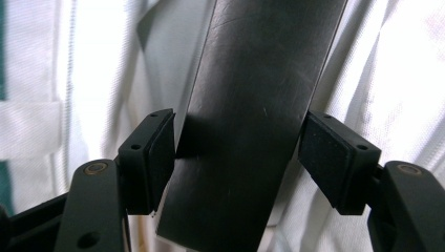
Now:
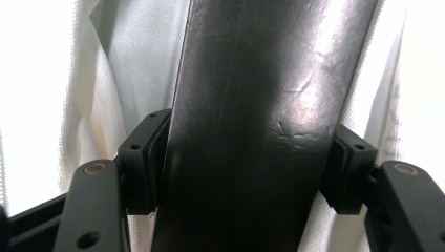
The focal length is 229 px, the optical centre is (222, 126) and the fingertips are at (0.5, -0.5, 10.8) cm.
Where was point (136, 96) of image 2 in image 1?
[163, 89]
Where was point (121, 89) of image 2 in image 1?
[151, 83]
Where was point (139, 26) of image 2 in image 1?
[169, 34]
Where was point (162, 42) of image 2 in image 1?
[186, 48]
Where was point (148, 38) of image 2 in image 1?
[176, 44]
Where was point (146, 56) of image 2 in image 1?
[173, 58]
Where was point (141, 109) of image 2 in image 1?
[164, 100]
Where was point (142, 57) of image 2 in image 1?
[170, 58]
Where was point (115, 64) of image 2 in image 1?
[148, 63]
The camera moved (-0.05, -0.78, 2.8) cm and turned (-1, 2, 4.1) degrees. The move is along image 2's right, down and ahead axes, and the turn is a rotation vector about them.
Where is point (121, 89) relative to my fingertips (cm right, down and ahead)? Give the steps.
In image 1: (151, 83)
Lens distortion: small
Without the rotation = (151, 83) rotated by (1, -2, -4.1) degrees = (139, 84)
Shift in x = 139 - 121 = 18 px
Pixels from centre = 139 - 222 = -83 px
Depth = (focal length × move right - pixels from centre × move ahead) / shift = (229 × (-0.05) - (-83) × 2.8) / 18 = (-11.45 - (-232.4)) / 18 = 220.95 / 18 = 12.3 cm
Right of the camera = (x - centre x) × depth / focal length = (121 - 222) × 12.3 / 229 = -5.4 cm
Down from the camera = (y - centre y) × depth / focal length = (89 - 126) × 12.3 / 229 = -2.0 cm
Offset = (right, down, depth) - fingertips = (-5.4, -2.0, 12.3) - (0.5, -0.5, 10.8) = (-5.9, -1.5, 1.5) cm
Between the fingers? no
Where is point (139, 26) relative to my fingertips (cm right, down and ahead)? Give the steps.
In image 1: (169, 34)
Lens distortion: small, but the parallax is too slight for a reliable depth
Estimated depth ≈ 12.0 cm
Right of the camera = (x - centre x) × depth / focal length = (139 - 222) × 12.0 / 229 = -4.3 cm
Down from the camera = (y - centre y) × depth / focal length = (26 - 126) × 12.0 / 229 = -5.2 cm
Offset = (right, down, depth) - fingertips = (-4.3, -5.2, 12.0) - (0.5, -0.5, 10.8) = (-4.8, -4.7, 1.2) cm
Between the fingers? no
